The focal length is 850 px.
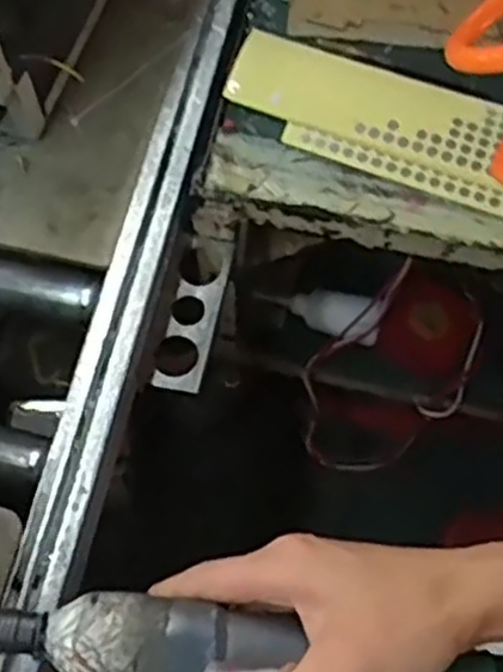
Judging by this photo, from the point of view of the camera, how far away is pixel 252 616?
1.230 feet

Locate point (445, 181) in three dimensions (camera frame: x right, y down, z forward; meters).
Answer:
(0.164, -0.132, 0.733)

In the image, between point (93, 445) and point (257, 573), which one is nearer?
point (257, 573)

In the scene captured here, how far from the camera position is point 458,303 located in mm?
1065

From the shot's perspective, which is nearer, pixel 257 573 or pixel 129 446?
pixel 257 573

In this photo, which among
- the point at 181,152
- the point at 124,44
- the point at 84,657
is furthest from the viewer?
the point at 124,44

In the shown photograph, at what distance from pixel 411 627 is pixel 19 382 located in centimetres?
89.0

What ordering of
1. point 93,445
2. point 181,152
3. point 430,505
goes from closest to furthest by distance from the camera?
point 93,445 → point 181,152 → point 430,505

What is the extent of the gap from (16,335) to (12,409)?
4.10 inches

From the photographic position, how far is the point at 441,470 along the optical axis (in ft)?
3.885

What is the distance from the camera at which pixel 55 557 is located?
0.632 meters

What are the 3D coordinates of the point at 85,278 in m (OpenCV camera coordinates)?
(-0.143, -0.050, 0.722)

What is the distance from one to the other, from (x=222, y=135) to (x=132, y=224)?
11.2 cm

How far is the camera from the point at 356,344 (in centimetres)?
107.4

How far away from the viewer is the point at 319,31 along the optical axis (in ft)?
2.586

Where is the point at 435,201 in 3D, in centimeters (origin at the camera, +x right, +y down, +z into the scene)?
(15.5, -11.4, 72.9)

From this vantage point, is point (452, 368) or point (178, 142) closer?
point (178, 142)

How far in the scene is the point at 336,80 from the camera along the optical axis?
759mm

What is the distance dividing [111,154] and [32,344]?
477mm

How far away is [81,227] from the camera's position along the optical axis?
0.735m

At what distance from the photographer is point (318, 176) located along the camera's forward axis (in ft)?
2.399

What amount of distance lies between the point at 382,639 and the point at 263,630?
0.054 m

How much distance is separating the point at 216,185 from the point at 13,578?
35.5cm
